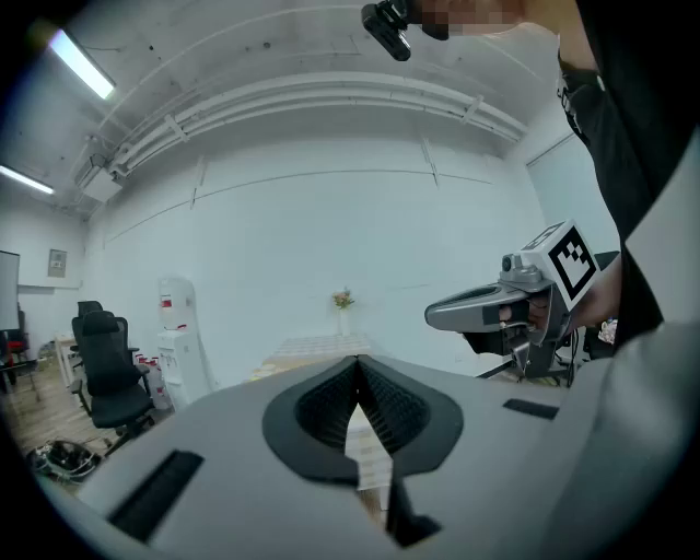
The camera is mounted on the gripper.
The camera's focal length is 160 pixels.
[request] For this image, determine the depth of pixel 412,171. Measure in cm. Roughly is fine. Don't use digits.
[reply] One hundred forty-one centimetres
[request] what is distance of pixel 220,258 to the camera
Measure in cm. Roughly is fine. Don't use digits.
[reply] One hundred eighteen centimetres
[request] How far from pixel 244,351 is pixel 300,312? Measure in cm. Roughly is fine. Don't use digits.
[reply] Fifty-nine centimetres
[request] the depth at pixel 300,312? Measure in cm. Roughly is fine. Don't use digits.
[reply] One hundred twenty centimetres
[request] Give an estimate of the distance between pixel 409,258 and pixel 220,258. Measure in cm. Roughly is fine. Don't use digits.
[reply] One hundred fifty-nine centimetres
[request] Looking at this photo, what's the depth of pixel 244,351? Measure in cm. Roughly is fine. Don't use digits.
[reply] One hundred thirteen centimetres
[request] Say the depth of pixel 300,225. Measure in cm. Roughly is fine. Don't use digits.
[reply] One hundred twenty-six centimetres
